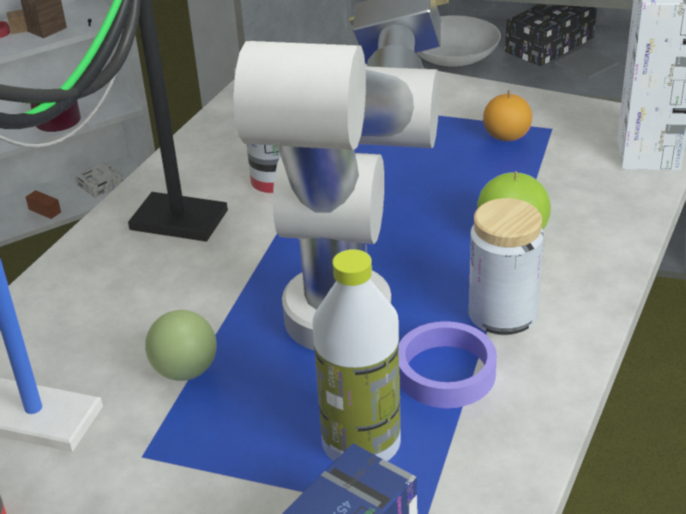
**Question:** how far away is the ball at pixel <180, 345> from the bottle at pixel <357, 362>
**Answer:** 20.6 cm.

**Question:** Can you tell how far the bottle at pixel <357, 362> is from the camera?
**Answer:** 90.1 cm.

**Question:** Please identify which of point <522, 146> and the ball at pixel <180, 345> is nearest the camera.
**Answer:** The ball at pixel <180, 345>.

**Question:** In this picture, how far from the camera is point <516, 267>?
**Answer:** 104.7 cm.

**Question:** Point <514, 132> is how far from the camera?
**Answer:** 136.2 cm.

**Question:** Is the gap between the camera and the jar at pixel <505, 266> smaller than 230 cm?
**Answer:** Yes.

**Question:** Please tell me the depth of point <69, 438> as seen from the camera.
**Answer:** 100.0 cm.

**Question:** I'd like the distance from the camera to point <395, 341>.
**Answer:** 91.6 cm.

